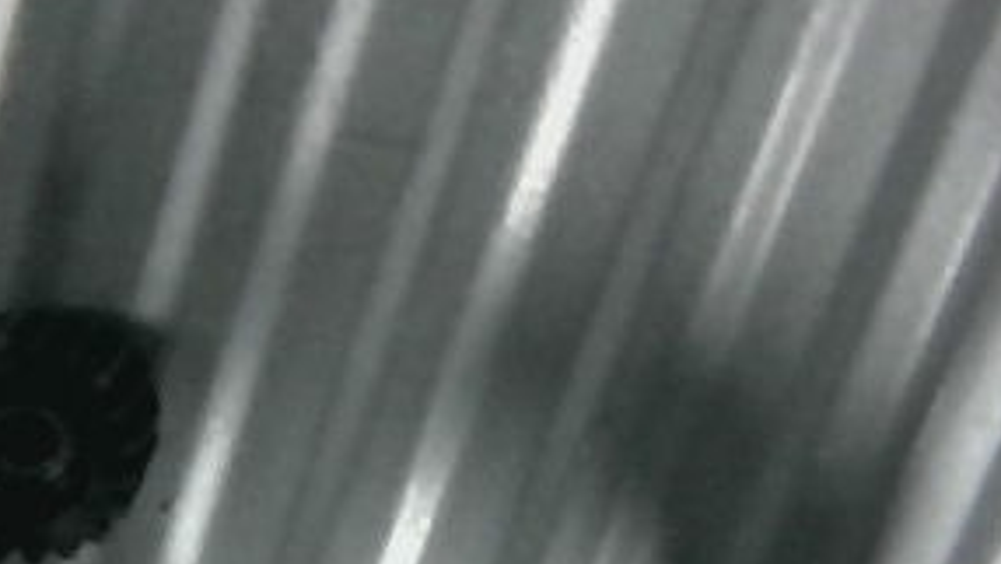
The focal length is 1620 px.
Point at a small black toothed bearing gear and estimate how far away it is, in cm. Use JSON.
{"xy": [26, 429], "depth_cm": 14.2}
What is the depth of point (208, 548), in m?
0.15
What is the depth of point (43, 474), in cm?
14.3
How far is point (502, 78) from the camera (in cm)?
14.3
